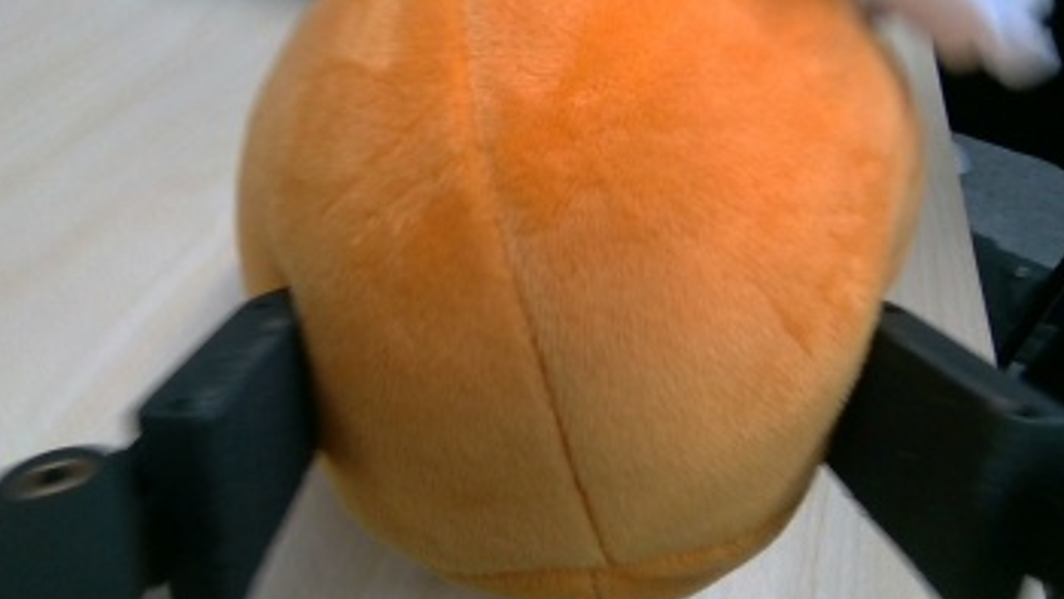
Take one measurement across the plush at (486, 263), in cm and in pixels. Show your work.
Actual size ~ 8.3 cm
Endpoints: (244, 263), (898, 263)
Size in the image = 898 - 244 = 654 px
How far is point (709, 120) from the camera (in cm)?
6.7
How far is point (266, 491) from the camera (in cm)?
7.3
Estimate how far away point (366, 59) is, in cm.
7.5
